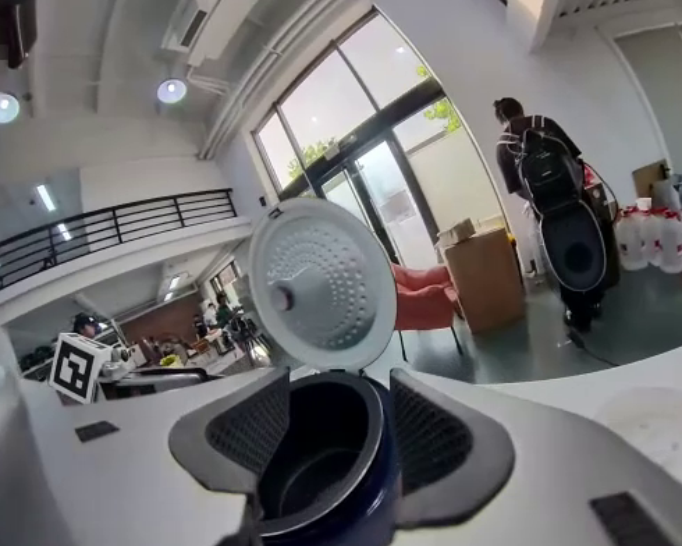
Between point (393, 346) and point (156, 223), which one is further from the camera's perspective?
point (156, 223)

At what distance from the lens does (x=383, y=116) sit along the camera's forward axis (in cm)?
263.8

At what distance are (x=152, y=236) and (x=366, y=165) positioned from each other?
13.429 feet

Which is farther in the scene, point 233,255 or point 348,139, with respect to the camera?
point 233,255

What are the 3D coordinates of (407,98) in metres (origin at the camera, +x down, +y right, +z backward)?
(-2.447, 0.932, -2.369)

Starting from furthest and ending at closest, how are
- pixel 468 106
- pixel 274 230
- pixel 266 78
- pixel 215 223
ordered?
pixel 215 223 → pixel 266 78 → pixel 468 106 → pixel 274 230

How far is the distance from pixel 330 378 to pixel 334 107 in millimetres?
4030

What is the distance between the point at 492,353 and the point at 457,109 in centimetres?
272.4

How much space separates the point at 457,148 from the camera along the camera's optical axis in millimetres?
2343

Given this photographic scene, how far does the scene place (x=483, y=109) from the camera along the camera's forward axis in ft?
6.012

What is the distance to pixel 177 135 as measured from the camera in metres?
3.650

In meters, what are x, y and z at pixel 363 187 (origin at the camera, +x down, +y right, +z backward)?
(-1.376, 0.370, -3.226)

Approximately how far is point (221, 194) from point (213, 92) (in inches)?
92.20

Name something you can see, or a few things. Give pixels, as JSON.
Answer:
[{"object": "tray", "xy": [652, 426]}]

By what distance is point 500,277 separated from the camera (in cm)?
147.0

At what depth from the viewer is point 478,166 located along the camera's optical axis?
7.462 ft

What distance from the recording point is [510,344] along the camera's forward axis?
1.316 m

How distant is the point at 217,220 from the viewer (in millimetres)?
4326
